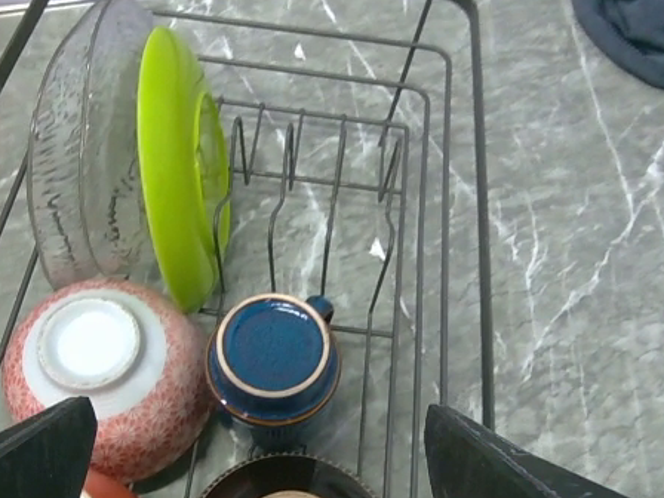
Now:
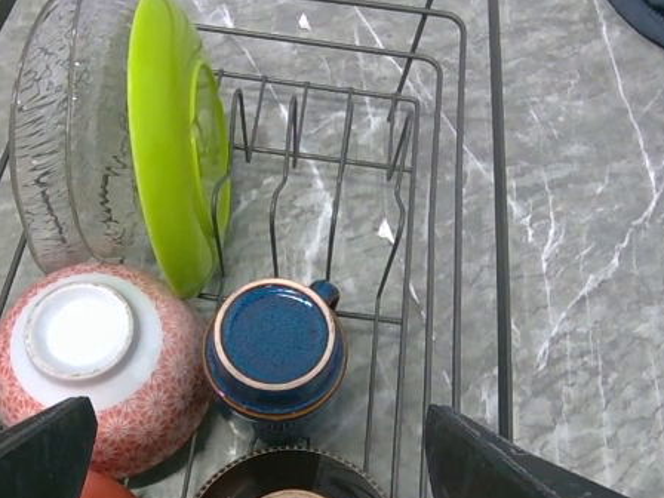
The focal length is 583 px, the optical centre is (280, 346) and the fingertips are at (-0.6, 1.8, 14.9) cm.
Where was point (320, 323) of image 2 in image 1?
[316, 335]
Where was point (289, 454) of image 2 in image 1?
[287, 459]
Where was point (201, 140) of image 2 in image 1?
[203, 164]
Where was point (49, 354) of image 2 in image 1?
[60, 365]
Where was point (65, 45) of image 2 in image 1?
[80, 78]
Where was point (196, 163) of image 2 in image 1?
[199, 186]
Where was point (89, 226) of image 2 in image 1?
[98, 244]
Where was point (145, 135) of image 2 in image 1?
[153, 161]
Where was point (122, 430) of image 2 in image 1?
[128, 437]
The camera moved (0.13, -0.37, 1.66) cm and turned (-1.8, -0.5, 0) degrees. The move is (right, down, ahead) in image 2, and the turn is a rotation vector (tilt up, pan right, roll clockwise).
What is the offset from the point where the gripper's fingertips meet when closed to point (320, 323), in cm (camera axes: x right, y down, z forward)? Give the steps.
Match in image 1: (316, 335)
Lens distortion: small
Corrected for the turn = (316, 335) rotated by (1.8, 0.5, 0) degrees = (321, 317)
Parallax in y = 317 - 323 = -6 px, too small to triangulate
Estimated depth ≈ 24.0 cm
Right of the camera = (x - centre x) * depth / focal length = (320 - 280) * 24.0 / 583 = 1.6 cm
Down from the camera = (y - centre y) * depth / focal length = (323 - 346) * 24.0 / 583 = -0.9 cm
From the fingertips = (right, down, depth) - fingertips = (1.6, -0.9, 24.0) - (-0.6, 1.8, 14.9) = (2.2, -2.7, 9.1) cm
If I closed now, would that point be between the fingertips? no
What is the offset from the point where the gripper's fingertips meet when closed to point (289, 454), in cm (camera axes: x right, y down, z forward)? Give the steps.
Match in image 1: (287, 459)
Lens distortion: small
Corrected for the turn = (287, 459) rotated by (1.8, 0.5, 0) degrees = (292, 440)
Parallax in y = 440 - 454 = -14 px
Pixels from centre = 440 - 346 = 94 px
Depth = (focal length * move down - pixels from centre * move ahead) / parallax = (583 * (-0.37) - 94 * 1.66) / (-14) = (-215.71 - 156.04) / (-14) = -371.75 / (-14) = 26.6 cm
Right of the camera = (x - centre x) * depth / focal length = (289 - 280) * 26.6 / 583 = 0.4 cm
Down from the camera = (y - centre y) * depth / focal length = (454 - 346) * 26.6 / 583 = 4.9 cm
From the fingertips = (right, down, depth) - fingertips = (0.4, 4.9, 26.6) - (-0.6, 1.8, 14.9) = (1.0, 3.1, 11.7) cm
If I closed now, would that point be between the fingertips? no
